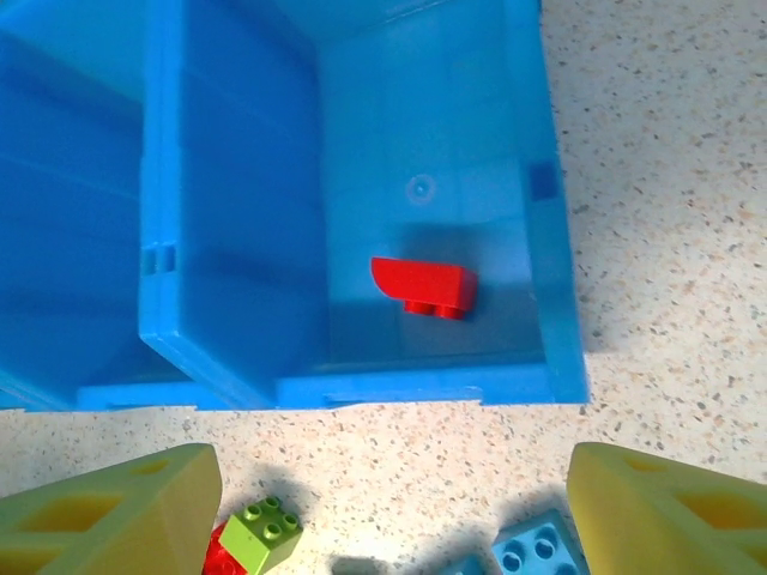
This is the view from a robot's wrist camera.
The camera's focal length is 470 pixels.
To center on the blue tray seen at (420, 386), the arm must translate right.
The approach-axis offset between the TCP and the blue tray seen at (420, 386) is 9.1 centimeters.
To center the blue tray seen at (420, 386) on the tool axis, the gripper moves 1.3 centimeters right and 5.0 centimeters down.
